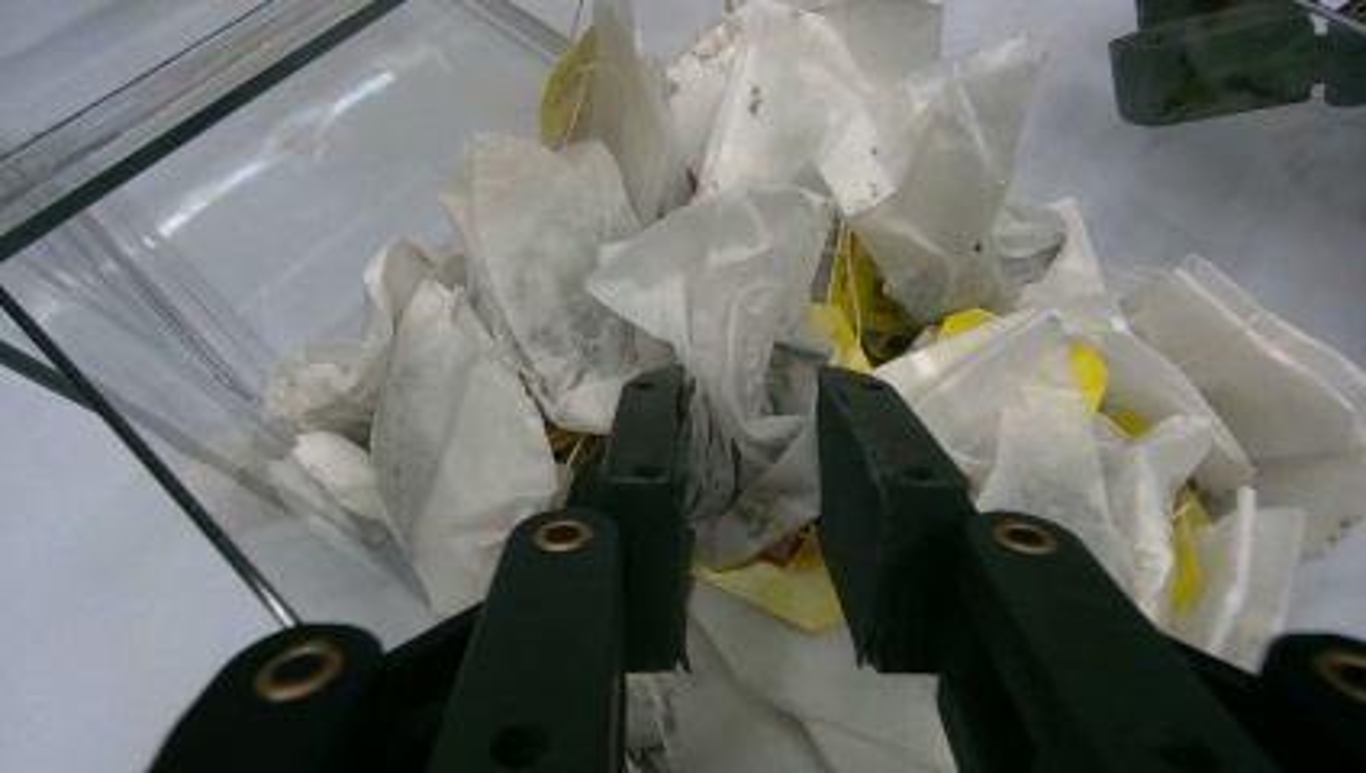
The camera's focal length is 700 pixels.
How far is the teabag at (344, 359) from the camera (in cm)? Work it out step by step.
Real size ≈ 4.2 cm
Edges: (304, 429), (410, 245)
Size in the image = √((410 − 304)² + (429 − 245)²) = 212 px
Distance = focal length × real size ÷ size in the image = 700 × 4.2 ÷ 212 = 13.9 cm
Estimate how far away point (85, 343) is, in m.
0.20
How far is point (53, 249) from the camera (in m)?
0.21
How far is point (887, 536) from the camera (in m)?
0.07
